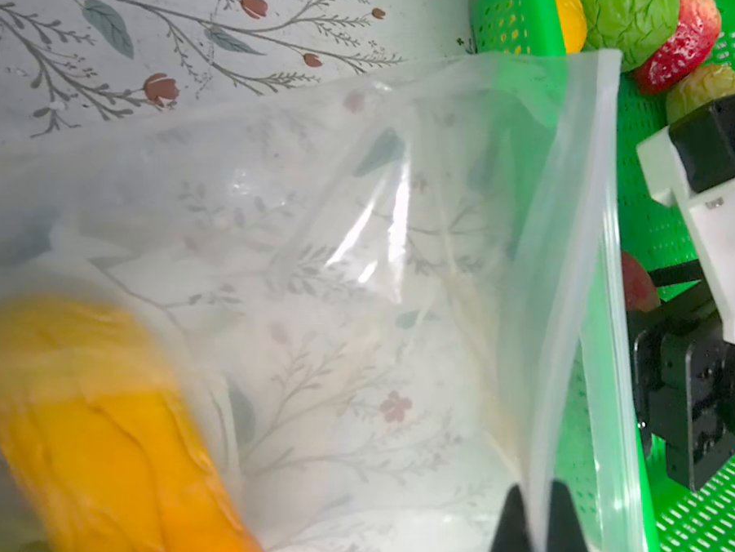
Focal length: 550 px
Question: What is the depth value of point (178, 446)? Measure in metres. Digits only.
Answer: 0.18

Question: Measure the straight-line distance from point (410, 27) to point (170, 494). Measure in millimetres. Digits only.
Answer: 216

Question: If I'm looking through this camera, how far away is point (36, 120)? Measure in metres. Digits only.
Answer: 0.23

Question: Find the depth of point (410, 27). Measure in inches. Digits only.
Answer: 11

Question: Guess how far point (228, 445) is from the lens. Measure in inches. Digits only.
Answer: 9

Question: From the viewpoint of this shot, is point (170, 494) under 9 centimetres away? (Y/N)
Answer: N

